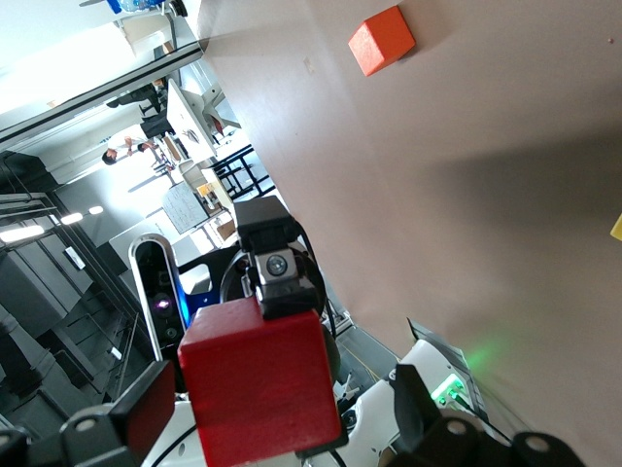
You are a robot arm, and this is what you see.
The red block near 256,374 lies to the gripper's left.
